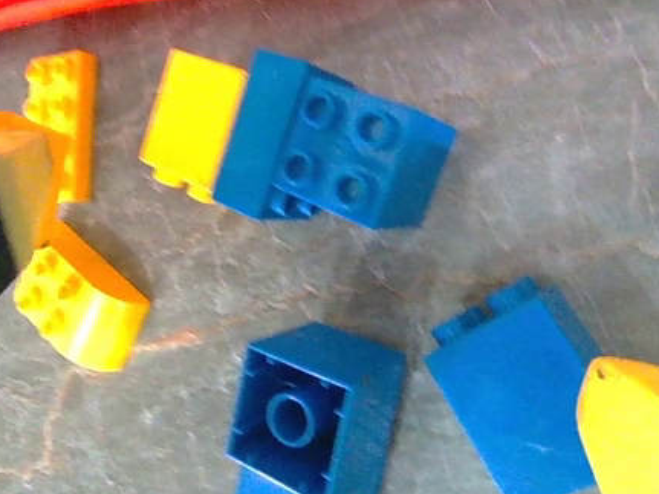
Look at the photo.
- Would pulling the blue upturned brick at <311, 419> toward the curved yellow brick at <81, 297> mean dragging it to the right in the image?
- No
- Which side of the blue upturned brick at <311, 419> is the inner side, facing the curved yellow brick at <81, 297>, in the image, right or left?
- Left
